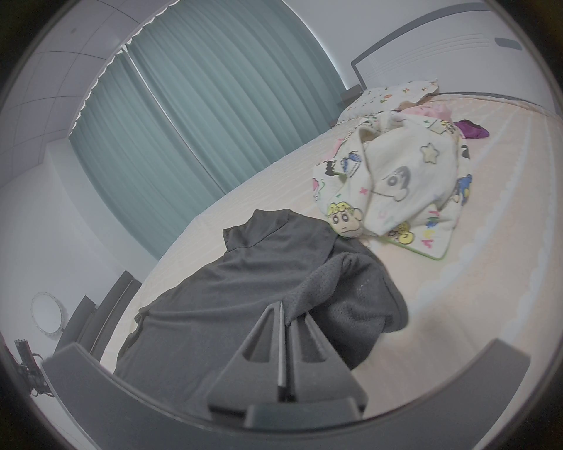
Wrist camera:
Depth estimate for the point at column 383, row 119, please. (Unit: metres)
Roughly 0.154 m.
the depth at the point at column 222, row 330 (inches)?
Roughly 6.4 in.
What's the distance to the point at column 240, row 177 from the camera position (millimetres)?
Roughly 1537 mm.
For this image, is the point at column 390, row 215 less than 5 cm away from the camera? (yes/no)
No.
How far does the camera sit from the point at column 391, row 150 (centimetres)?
Roughly 12.5 cm.
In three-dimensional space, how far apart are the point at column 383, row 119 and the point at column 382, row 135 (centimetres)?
Roughly 5.4 cm.
